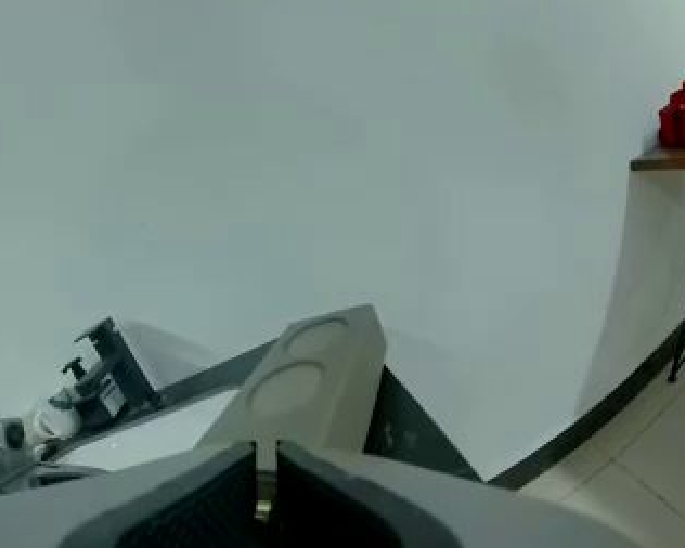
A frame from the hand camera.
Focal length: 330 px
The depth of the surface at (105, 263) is 47 centimeters.
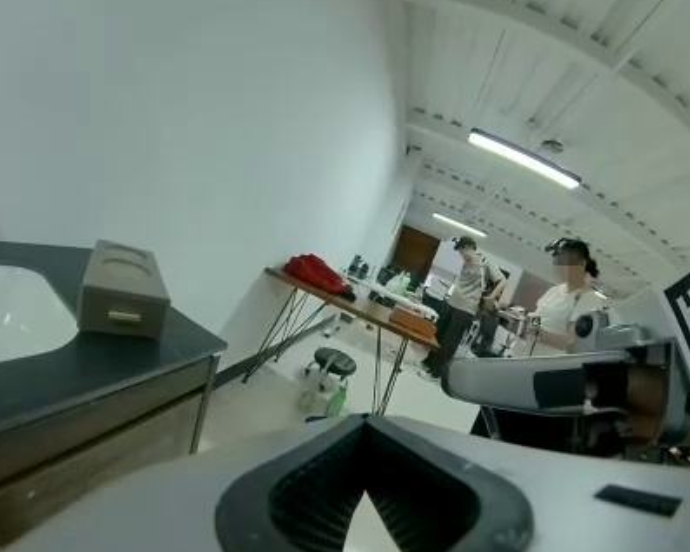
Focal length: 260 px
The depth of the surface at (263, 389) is 150 centimeters.
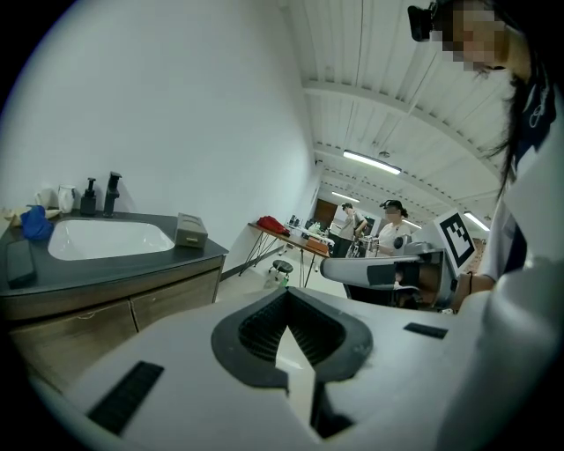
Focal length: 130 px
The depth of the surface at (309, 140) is 257 centimeters.
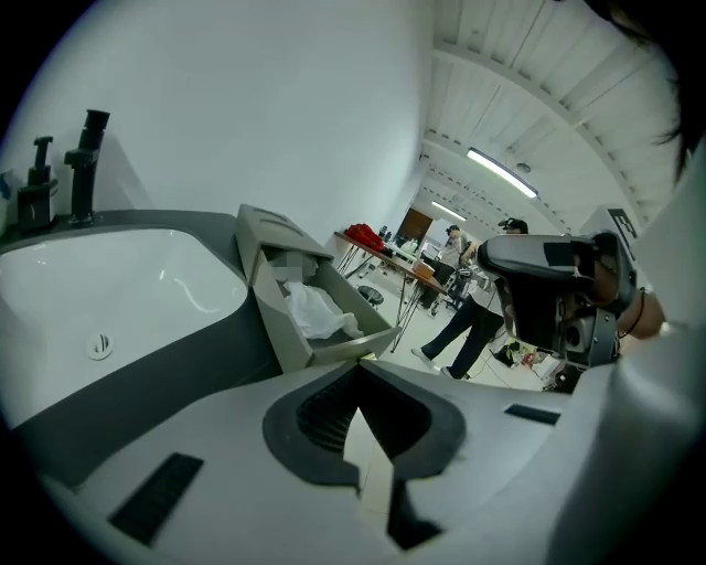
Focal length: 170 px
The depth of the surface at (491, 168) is 165 centimeters.
